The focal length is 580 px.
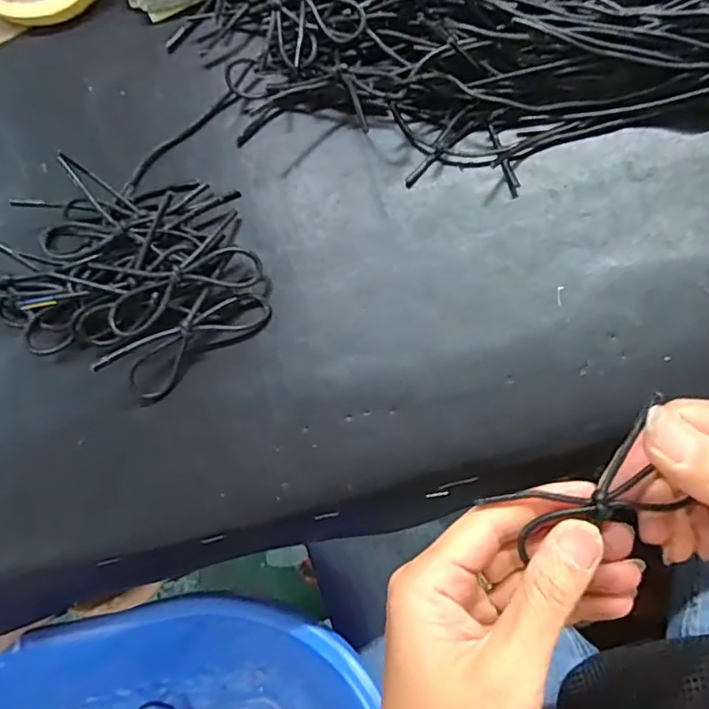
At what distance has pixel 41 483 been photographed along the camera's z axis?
0.29 m

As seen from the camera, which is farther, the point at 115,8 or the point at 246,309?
the point at 115,8

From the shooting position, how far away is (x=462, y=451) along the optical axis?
26.7 cm

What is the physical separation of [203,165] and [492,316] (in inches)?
6.70

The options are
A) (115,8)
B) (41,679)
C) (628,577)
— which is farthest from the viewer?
(41,679)

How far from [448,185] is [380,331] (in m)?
0.09

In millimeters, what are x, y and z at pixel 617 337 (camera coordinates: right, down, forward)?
(127, -8, 263)

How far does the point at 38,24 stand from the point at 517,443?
349 mm

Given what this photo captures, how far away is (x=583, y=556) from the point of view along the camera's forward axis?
0.634ft

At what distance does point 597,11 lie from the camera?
0.881 feet

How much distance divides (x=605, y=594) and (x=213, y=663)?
0.39 meters

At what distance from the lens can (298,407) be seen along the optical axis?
0.28m

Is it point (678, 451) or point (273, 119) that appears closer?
point (678, 451)

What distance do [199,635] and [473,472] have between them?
0.33 m

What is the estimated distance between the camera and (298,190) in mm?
306

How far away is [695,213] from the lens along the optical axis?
0.889 ft

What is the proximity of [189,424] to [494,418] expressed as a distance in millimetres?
145

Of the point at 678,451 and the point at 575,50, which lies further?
the point at 575,50

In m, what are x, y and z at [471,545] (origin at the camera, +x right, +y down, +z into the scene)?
(0.043, 0.068, 0.205)

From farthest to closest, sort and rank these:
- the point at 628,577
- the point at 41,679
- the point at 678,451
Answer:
the point at 41,679
the point at 628,577
the point at 678,451

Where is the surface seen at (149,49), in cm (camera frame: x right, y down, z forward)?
(-11.1, -17.0, 33.3)

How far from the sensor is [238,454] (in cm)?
28.1

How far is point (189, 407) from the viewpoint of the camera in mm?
290
